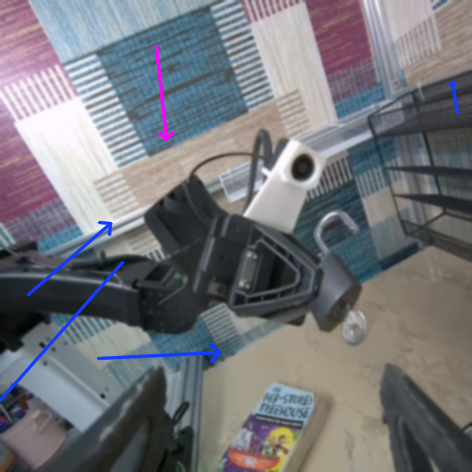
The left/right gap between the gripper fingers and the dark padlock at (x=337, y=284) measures 35 mm right.
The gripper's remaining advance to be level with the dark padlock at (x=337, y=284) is 52 mm.
